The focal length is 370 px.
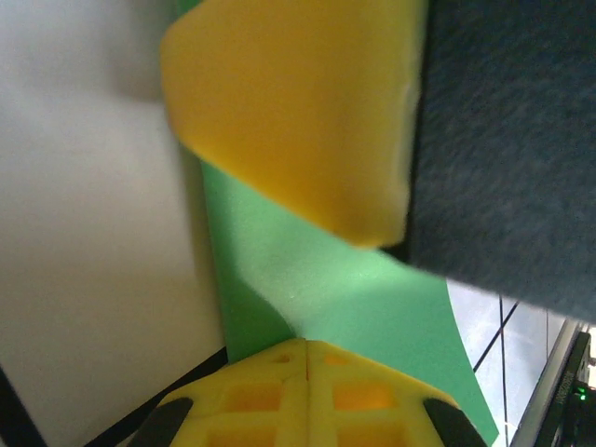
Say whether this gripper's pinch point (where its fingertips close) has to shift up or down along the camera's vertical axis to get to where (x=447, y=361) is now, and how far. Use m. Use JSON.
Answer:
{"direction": "down", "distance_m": 0.020}

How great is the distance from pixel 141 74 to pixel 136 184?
1.9 centimetres

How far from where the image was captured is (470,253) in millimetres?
40

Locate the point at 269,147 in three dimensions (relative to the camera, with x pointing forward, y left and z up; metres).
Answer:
(0.043, 0.003, 0.009)

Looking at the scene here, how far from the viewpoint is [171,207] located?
2.77 inches

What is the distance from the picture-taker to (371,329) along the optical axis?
11.1 centimetres

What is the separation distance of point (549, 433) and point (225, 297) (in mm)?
370

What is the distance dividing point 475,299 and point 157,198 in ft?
0.548

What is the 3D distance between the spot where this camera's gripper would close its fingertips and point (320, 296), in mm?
17

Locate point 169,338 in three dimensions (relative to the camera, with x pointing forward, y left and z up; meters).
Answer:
(0.072, 0.025, -0.022)

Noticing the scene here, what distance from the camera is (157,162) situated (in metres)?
0.068

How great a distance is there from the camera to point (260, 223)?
82 mm

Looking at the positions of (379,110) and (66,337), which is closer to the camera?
(379,110)

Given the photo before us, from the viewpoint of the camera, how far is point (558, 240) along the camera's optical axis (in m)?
0.038

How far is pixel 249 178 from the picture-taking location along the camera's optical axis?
0.155 feet

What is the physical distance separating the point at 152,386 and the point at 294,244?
42mm

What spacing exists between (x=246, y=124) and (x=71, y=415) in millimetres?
57

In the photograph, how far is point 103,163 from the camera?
0.061 meters

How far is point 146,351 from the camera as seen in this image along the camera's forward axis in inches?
2.73

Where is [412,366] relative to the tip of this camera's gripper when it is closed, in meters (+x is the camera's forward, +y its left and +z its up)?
(0.034, -0.039, -0.015)

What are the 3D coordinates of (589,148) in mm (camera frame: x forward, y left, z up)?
(34, -27, 7)

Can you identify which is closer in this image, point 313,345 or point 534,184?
point 534,184

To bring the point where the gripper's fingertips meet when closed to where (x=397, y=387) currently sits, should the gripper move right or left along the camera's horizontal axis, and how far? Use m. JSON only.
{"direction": "right", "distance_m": 0.017}

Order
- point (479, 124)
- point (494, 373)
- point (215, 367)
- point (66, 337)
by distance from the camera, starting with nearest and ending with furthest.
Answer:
point (479, 124), point (66, 337), point (215, 367), point (494, 373)

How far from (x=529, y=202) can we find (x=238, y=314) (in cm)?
6.2

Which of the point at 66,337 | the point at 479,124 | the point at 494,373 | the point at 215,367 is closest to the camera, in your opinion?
the point at 479,124

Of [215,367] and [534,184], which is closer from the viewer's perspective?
[534,184]
